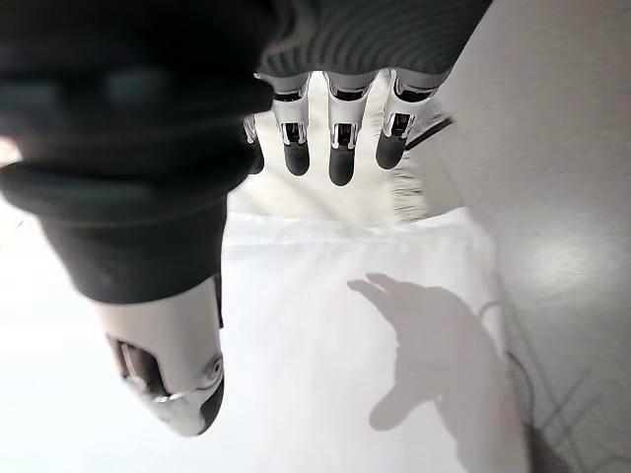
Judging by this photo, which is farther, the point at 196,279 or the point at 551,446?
the point at 551,446

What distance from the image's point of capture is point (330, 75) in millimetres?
119

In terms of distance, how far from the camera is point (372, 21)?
0.066 meters

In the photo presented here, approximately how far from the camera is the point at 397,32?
0.229ft

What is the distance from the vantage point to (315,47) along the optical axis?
0.072 metres

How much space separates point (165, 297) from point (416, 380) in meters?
0.249

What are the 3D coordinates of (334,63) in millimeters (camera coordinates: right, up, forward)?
(9, 47, 79)

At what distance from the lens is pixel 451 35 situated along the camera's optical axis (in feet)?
0.239

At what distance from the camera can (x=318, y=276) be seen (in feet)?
1.007

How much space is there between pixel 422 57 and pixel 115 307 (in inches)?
3.74

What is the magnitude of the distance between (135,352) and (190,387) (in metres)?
0.019

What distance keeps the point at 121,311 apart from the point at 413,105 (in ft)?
0.428

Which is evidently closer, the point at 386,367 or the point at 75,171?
the point at 75,171

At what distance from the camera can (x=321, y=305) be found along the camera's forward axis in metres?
0.295

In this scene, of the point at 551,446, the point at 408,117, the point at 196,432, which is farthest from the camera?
the point at 551,446

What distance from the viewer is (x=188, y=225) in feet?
0.202

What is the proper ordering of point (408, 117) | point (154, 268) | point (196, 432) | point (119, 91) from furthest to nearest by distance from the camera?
point (408, 117), point (196, 432), point (154, 268), point (119, 91)

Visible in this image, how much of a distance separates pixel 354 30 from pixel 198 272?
63 mm

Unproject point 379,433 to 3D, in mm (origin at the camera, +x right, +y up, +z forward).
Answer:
(63, -145, 250)

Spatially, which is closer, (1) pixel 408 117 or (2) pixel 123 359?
(2) pixel 123 359

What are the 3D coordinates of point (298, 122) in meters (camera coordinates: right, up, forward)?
(-0.001, 0.066, 0.160)

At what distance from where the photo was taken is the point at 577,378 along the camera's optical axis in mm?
219

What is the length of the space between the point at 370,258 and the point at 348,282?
0.105 ft
